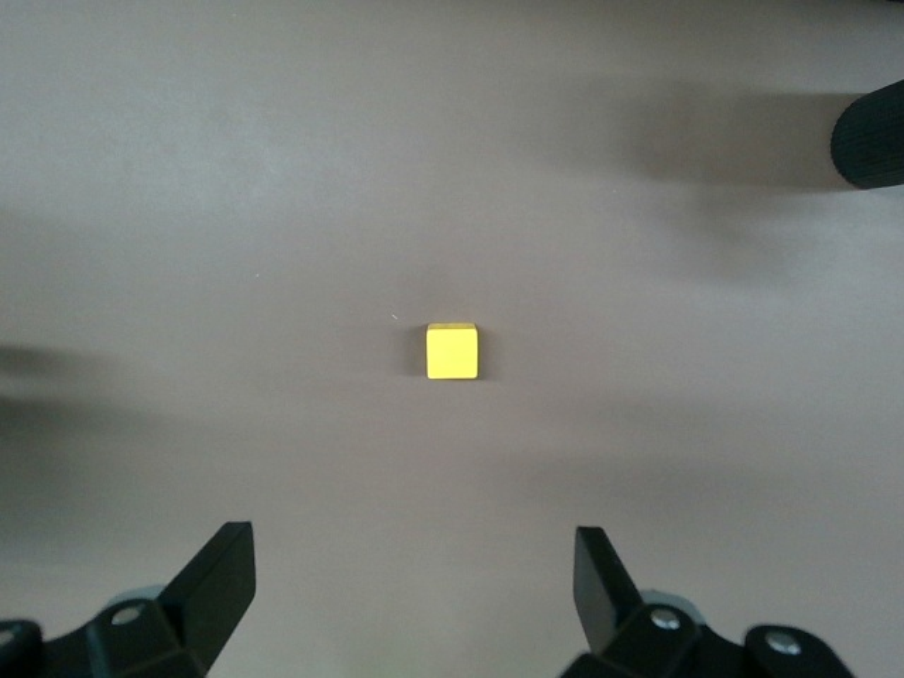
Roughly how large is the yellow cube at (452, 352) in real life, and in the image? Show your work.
True size: about 5.3 cm
Opposite edges: (452, 324), (452, 377)
Apparent size = 377 - 324 = 53 px
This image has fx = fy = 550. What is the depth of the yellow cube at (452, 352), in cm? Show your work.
Depth = focal length * true size / apparent size = 550 * 5.3 / 53 = 55.0 cm
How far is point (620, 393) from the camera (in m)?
0.598
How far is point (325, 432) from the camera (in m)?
0.603
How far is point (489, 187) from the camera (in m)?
0.562
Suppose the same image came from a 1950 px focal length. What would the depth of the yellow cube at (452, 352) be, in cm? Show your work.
Depth = focal length * true size / apparent size = 1950 * 5.3 / 53 = 195.0 cm
